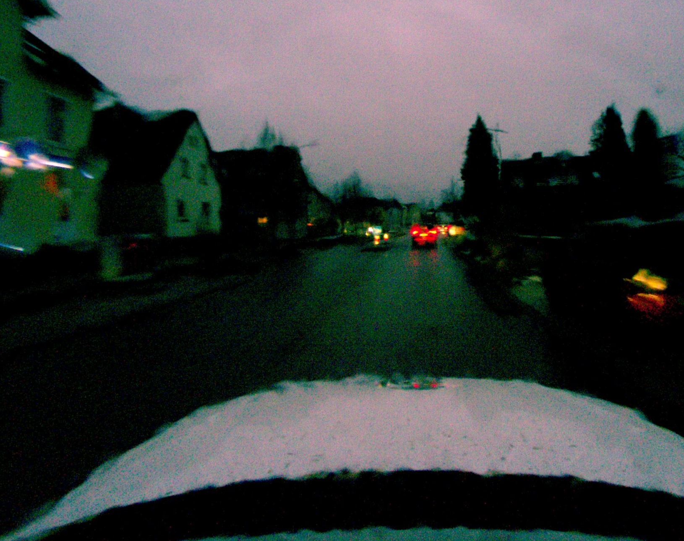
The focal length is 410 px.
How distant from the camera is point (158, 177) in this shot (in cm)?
2630

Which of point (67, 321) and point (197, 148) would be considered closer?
point (67, 321)

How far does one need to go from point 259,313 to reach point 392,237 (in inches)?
991

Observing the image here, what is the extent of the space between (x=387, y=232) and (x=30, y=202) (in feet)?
70.1

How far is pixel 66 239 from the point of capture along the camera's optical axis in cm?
2029

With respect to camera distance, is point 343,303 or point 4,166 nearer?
point 343,303

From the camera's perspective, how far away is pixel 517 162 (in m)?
39.5

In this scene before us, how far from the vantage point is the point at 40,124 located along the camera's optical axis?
18578 mm

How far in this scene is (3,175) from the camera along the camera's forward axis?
1734 cm

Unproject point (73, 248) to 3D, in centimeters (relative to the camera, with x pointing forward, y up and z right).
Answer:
(1781, 95, -1030)

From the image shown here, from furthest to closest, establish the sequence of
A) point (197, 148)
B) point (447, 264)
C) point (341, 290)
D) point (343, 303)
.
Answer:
1. point (197, 148)
2. point (447, 264)
3. point (341, 290)
4. point (343, 303)

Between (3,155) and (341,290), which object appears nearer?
(341,290)

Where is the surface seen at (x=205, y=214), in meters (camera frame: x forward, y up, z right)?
(31.99, 4.24, -9.87)

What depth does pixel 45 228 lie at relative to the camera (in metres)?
18.9

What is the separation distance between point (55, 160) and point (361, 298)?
676 inches

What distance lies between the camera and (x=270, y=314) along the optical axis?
25.9ft

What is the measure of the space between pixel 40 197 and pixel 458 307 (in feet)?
60.9

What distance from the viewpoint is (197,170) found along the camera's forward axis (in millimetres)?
30633

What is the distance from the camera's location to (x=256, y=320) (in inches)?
295

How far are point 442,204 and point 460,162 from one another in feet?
15.1

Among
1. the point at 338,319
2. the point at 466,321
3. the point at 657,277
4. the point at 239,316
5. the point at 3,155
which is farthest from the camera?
the point at 3,155

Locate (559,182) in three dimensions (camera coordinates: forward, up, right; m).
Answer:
(35.89, 8.27, 21.09)

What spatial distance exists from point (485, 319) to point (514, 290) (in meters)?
2.55
